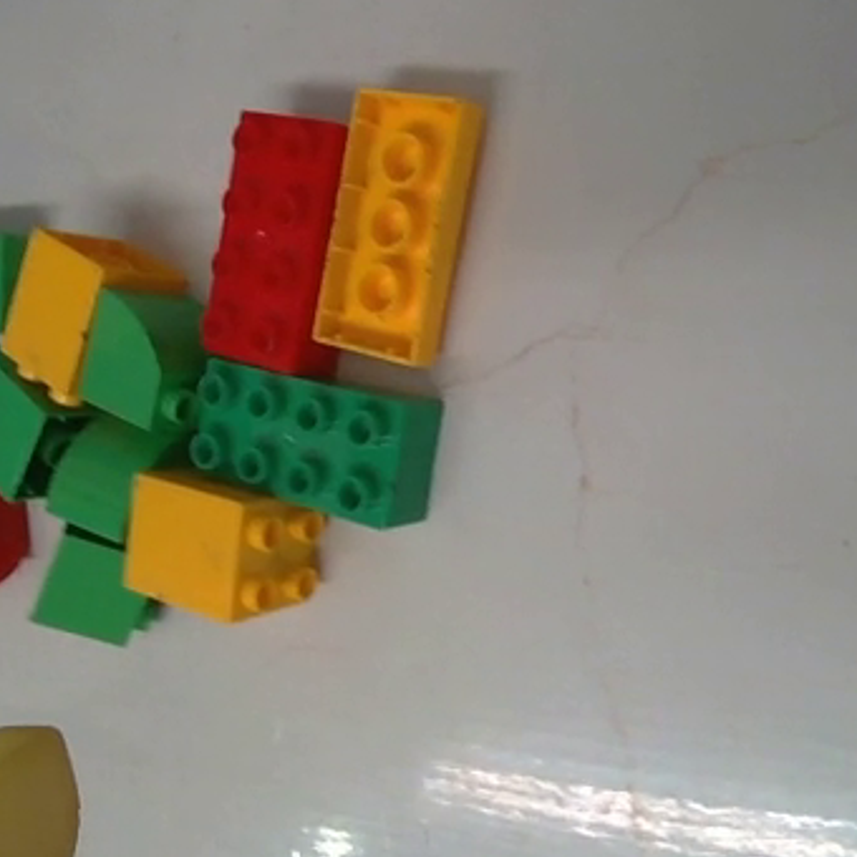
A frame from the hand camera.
| the yellow-orange lego @ (412, 142) observed depth (metres) | 0.239 |
| estimated depth of the yellow brick @ (64, 276) (metres) | 0.272 |
| the yellow-orange lego @ (412, 142) size along longest axis (metres) | 0.064 |
